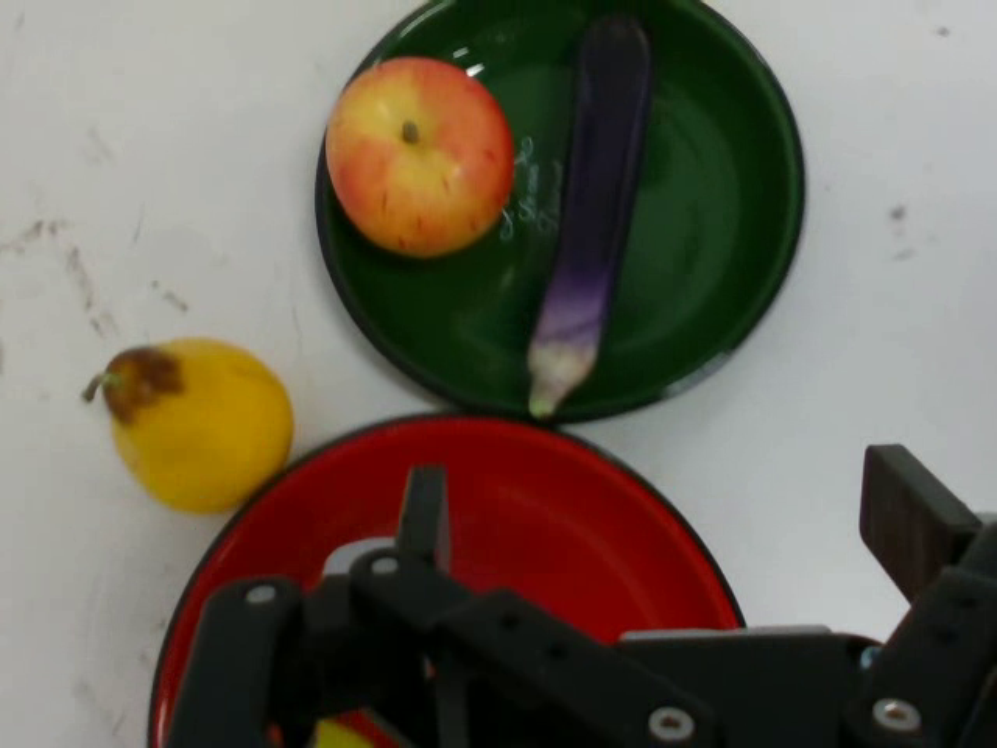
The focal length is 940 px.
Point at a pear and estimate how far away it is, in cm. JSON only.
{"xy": [203, 426], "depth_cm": 38.0}
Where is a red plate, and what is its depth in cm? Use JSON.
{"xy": [546, 505], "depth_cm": 41.1}
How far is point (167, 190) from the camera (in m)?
0.486
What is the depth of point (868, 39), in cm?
47.4
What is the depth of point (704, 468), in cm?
42.7
